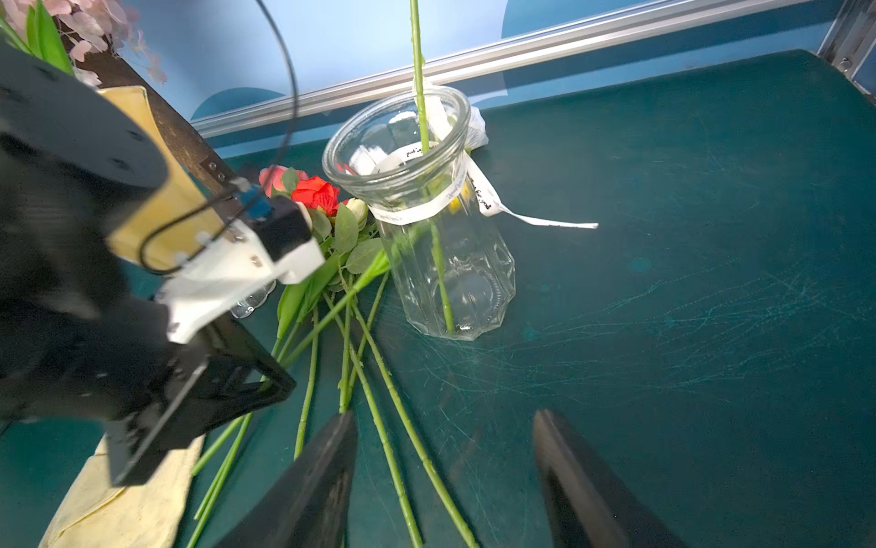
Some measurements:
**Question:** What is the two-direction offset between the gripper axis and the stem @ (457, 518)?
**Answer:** Right by 1.3cm, down by 15.7cm

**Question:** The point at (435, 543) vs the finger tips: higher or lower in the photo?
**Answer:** Lower

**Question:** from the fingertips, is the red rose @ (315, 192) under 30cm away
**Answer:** No

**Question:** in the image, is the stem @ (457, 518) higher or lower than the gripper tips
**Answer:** Lower

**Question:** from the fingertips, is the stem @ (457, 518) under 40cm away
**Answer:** Yes

